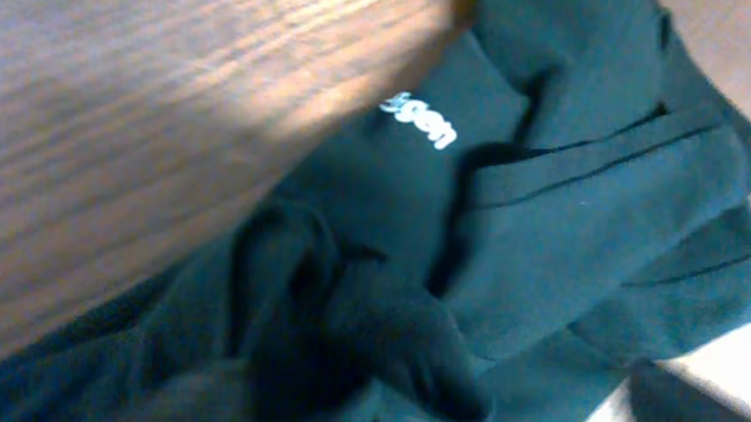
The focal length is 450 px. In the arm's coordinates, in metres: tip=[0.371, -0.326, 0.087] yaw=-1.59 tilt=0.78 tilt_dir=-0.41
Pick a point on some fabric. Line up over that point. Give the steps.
Fabric: at (527, 255)
Spot straight below the gripper: (370, 361)
Gap right in the picture ~ 0.063 m
Gap up in the picture ~ 0.039 m
Picture right, in the arm's axes = (cos(yaw), sin(yaw)) = (cos(-1.59), sin(-1.59)) = (-0.019, -1.000)
Picture up, in the arm's axes = (-sin(yaw), cos(yaw)) = (1.000, -0.019)
Move = gap right * picture right + gap up * picture up = 0.063 * (-0.019, -1.000) + 0.039 * (1.000, -0.019) = (0.038, -0.064) m
Target = tip + move = (0.371, -0.326) + (0.038, -0.064) = (0.409, -0.390) m
Distance to move = sqrt(0.038**2 + (-0.064)**2) = 0.074 m
Already lined up (within 0.02 m)? 0.074 >= 0.02, so no
